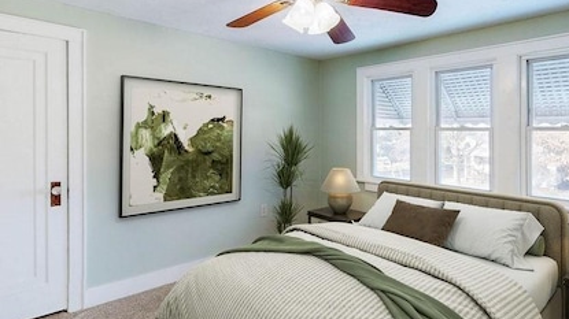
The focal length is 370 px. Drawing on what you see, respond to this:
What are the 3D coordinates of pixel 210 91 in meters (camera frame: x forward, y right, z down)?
(3.64, -0.69, -0.67)

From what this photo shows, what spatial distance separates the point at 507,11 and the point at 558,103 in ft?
2.69

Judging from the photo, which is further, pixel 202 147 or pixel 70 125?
pixel 202 147

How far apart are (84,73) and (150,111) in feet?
1.82

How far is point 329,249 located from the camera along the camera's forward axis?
221 cm

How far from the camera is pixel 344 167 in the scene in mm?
4232

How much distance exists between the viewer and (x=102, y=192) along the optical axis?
3.23 metres

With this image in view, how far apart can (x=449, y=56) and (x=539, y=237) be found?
5.51 feet

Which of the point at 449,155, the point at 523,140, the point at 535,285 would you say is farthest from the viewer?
the point at 449,155

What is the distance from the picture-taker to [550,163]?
2.67 metres

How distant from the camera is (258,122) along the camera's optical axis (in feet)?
13.2

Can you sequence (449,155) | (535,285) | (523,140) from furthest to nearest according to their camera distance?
1. (449,155)
2. (523,140)
3. (535,285)

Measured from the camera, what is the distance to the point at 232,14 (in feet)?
9.52

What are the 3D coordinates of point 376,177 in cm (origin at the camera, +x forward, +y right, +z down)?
(401, 104, 19)

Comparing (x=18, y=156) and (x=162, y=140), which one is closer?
(x=18, y=156)

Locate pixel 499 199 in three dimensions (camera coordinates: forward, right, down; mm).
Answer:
(2796, 1733, 319)

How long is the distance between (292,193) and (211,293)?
2.31 metres

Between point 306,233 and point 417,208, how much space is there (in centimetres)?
89

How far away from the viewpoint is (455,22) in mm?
2810

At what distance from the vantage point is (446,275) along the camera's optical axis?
1.88m

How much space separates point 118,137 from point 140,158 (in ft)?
0.79

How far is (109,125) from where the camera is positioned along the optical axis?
3203 mm

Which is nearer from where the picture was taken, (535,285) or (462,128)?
(535,285)
